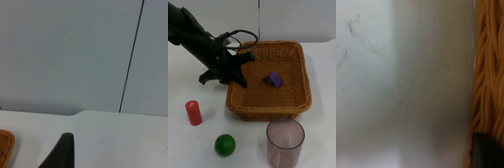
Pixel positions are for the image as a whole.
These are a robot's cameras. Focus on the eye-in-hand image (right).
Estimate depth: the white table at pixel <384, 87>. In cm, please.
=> 11.5
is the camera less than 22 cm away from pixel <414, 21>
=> yes
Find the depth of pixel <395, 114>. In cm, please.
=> 12.0
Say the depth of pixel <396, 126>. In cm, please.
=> 12.2
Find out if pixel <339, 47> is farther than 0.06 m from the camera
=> yes
